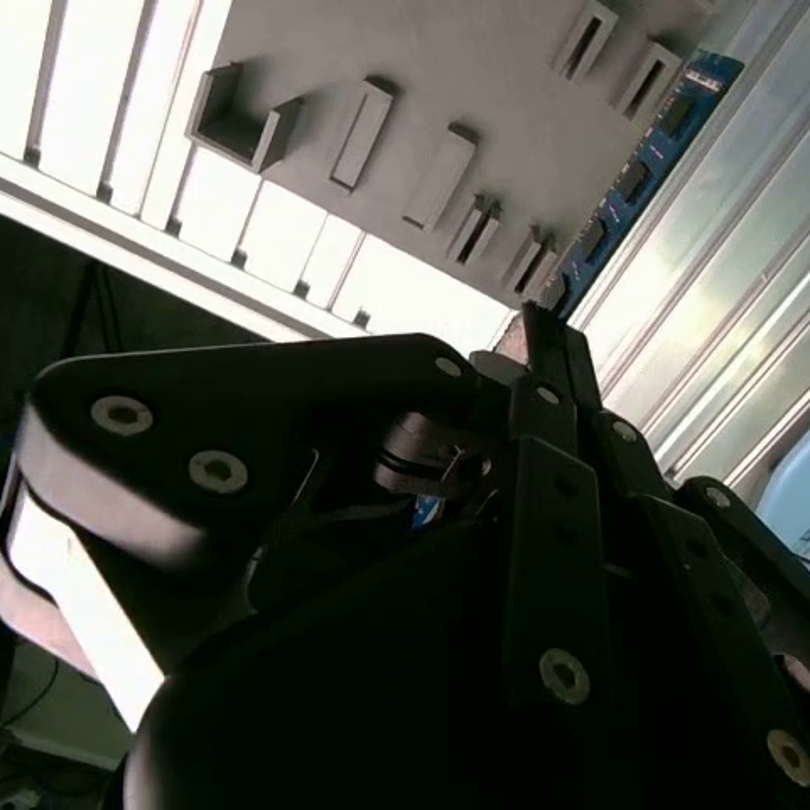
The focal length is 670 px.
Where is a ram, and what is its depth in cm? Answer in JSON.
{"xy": [647, 161], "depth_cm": 15.7}
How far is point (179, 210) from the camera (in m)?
0.382
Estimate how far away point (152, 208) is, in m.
0.381
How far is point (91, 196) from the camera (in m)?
0.377
